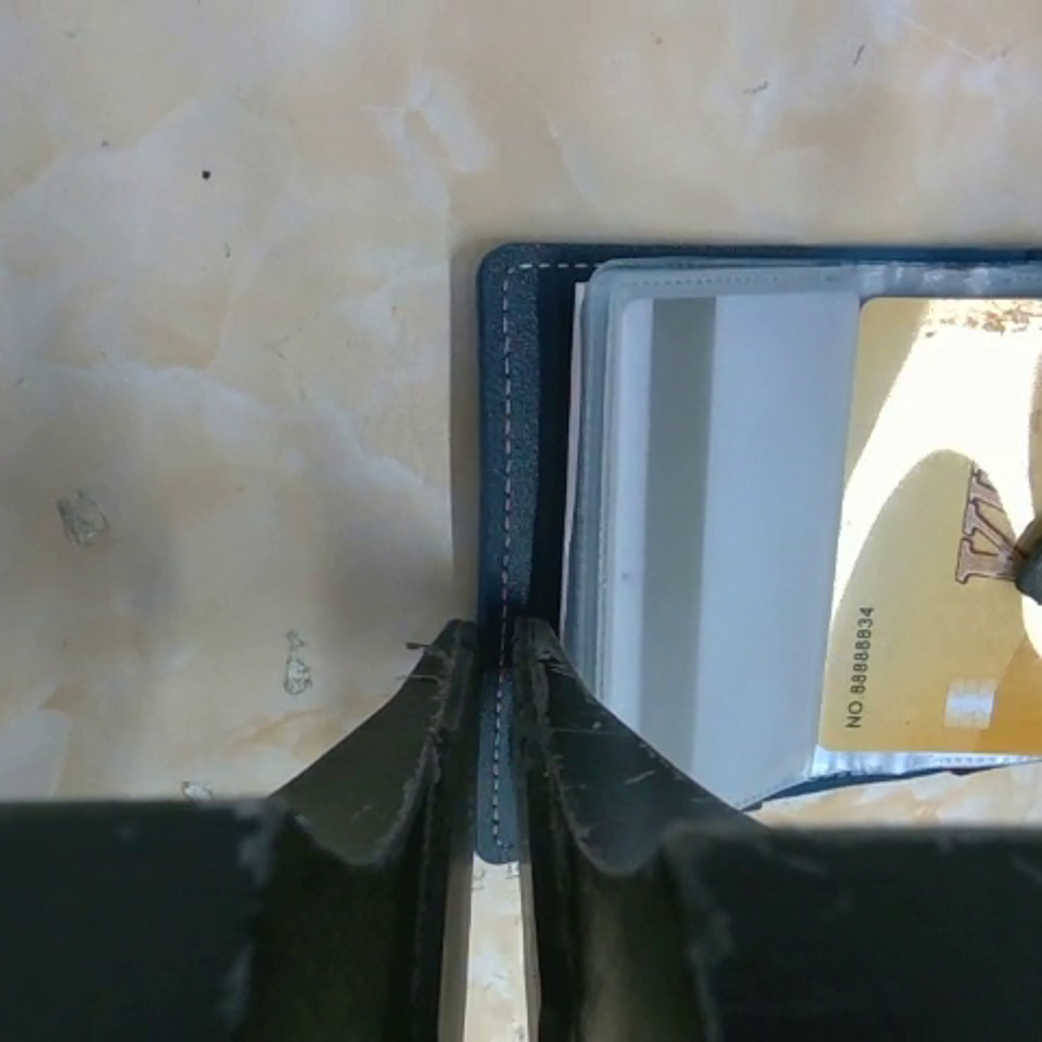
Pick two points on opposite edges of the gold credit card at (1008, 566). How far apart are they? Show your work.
Real size ≈ 8.2 cm
Edge pixels: (991, 751), (1034, 300)
Size in the image = √((1034 - 991)² + (751 - 300)²) = 453 px
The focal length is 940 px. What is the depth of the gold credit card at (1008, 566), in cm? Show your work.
Distance = focal length × real size / size in the image = 940 × 8.2 / 453 = 17.0 cm
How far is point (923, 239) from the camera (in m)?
0.162
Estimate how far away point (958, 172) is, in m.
0.160
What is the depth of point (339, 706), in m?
0.149
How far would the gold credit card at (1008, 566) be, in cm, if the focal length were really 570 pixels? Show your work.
Distance = focal length × real size / size in the image = 570 × 8.2 / 453 = 10.3 cm
